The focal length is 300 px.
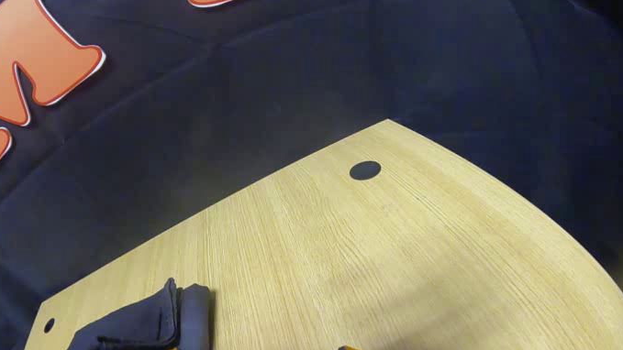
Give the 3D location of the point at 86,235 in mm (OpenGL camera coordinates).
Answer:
(-491, -128, -495)

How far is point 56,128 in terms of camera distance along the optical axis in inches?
14.31

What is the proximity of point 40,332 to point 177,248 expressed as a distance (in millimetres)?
525

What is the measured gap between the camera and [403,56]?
1.770 feet

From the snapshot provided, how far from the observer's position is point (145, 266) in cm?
47.7

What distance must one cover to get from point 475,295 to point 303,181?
0.357 m

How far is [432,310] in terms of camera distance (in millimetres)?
248

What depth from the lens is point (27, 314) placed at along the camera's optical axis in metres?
0.476

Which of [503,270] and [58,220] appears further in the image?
[58,220]

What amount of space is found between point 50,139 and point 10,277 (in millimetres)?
519

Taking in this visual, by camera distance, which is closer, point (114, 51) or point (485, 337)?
point (485, 337)

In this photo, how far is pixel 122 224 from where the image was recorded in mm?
522

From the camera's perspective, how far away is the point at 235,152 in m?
0.541

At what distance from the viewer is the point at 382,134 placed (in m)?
0.569

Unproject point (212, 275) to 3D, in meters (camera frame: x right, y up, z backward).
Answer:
(-0.147, -0.169, -0.396)

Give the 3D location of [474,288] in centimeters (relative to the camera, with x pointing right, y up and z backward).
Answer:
(17.6, -11.7, -25.0)

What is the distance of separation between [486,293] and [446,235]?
9.7 centimetres

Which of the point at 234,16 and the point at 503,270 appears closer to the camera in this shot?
the point at 503,270

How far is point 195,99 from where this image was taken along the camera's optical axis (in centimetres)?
45.8

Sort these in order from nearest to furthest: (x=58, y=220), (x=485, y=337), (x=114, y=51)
(x=485, y=337) < (x=114, y=51) < (x=58, y=220)

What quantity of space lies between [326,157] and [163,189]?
325mm

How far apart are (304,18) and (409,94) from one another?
0.275m

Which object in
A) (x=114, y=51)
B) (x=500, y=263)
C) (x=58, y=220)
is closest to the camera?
(x=500, y=263)
